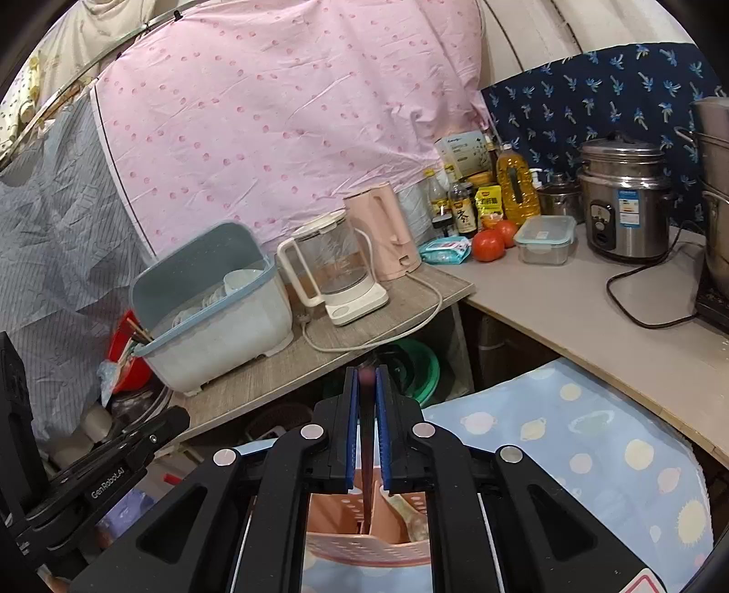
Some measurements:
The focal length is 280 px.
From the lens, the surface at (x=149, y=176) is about 56.4 cm away.
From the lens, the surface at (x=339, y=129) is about 71.7 cm away.
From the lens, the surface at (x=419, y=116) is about 80.8 cm away.
